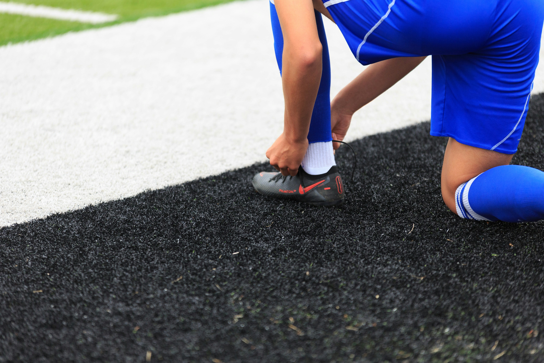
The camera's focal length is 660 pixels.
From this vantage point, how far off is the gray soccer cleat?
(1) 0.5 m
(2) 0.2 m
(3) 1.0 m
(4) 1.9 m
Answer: (4) 1.9 m
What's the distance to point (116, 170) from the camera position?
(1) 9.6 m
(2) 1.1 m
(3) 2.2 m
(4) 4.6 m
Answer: (3) 2.2 m
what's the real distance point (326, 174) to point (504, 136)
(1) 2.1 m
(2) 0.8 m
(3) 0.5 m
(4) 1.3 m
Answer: (3) 0.5 m
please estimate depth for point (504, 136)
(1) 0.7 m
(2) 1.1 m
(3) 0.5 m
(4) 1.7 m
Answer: (4) 1.7 m
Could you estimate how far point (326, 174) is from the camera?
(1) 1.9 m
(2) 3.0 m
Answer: (1) 1.9 m
